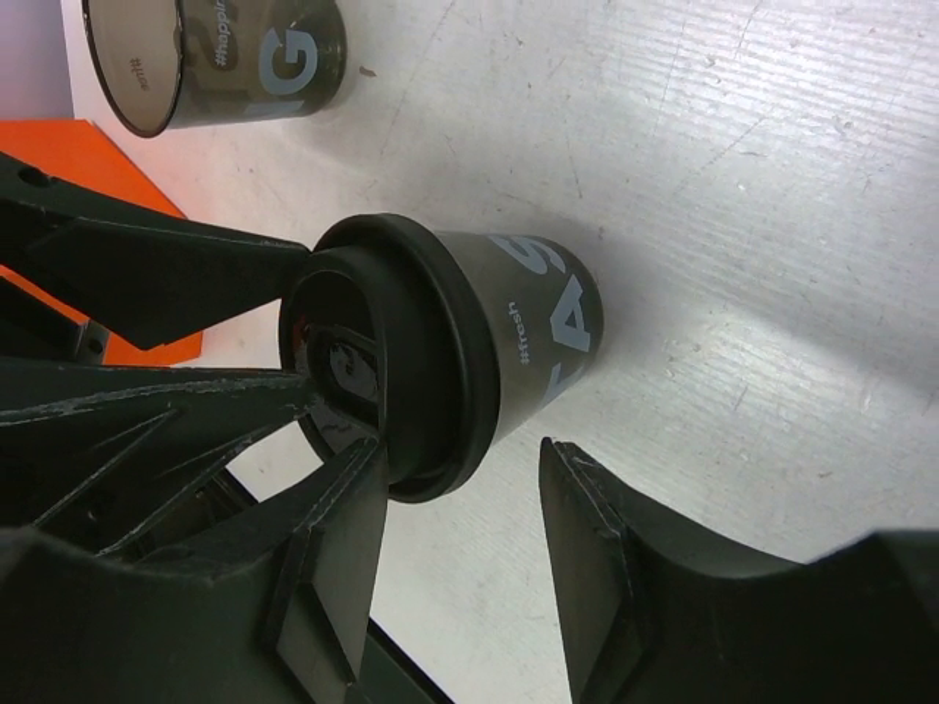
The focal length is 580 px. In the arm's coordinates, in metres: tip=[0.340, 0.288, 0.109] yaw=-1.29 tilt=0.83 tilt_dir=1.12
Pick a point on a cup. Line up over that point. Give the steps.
Cup: pixel (154, 40)
Spot straight below the gripper: (465, 416)
Offset right in the picture: about -0.219 m
Offset up in the picture: about 0.111 m
Picture right, in the arm's axes = (cos(yaw), sin(yaw)) = (cos(-1.29), sin(-1.29)) = (0.277, -0.961)
Picture up, in the arm's axes = (-sin(yaw), cos(yaw)) = (0.961, 0.277)
Move = offset right * picture right + offset up * picture up = -0.219 * (0.277, -0.961) + 0.111 * (0.961, 0.277) = (0.046, 0.241) m
New position = tip + move = (0.340, 0.288) + (0.046, 0.241) = (0.386, 0.529) m
Distance to move = sqrt(0.046^2 + 0.241^2) = 0.245 m
Lined up before the move (within 0.02 m)? 0.245 >= 0.02, so no
